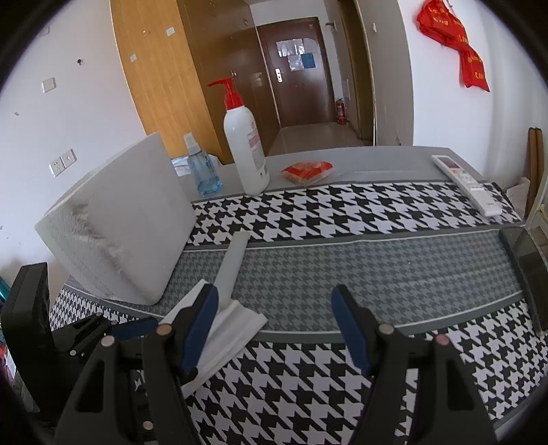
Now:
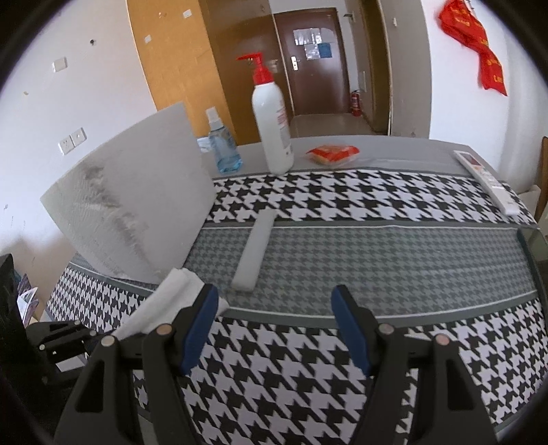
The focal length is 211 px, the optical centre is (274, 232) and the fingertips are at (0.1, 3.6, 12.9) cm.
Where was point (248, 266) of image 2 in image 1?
[222, 287]
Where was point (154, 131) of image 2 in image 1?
[132, 164]
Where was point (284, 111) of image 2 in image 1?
[256, 133]
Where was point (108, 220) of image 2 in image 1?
[95, 250]
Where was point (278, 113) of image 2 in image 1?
[249, 136]
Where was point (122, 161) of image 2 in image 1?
[105, 197]
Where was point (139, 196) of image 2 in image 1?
[121, 227]
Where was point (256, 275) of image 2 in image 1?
[229, 295]
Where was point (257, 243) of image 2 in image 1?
[231, 265]
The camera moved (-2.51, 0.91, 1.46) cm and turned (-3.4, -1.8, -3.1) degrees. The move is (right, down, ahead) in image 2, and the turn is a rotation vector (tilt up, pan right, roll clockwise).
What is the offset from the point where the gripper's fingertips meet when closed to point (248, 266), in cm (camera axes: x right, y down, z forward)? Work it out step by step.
In image 1: (222, 287)
Lens distortion: too large to triangulate
Depth ~ 19.7 cm
Right of the camera = (x - centre x) * depth / focal length = (248 - 274) * 19.7 / 211 = -2.4 cm
Down from the camera = (y - centre y) * depth / focal length = (266 - 232) * 19.7 / 211 = 3.2 cm
Offset = (right, down, depth) - fingertips = (-2.4, 3.2, 19.7) - (0.1, 3.6, 12.9) = (-2.5, -0.4, 6.8) cm
Is that point where the fingertips would close? no
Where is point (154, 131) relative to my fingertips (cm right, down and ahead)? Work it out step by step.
In image 1: (132, 164)
Lens distortion: too large to triangulate
Depth ~ 17.1 cm
Right of the camera ~ -12.2 cm
Down from the camera ~ -10.3 cm
Offset = (right, down, depth) - fingertips = (-12.2, -10.3, 17.1) - (0.1, 3.6, 12.9) = (-12.3, -13.9, 4.2) cm
Is that point where the fingertips would close? no
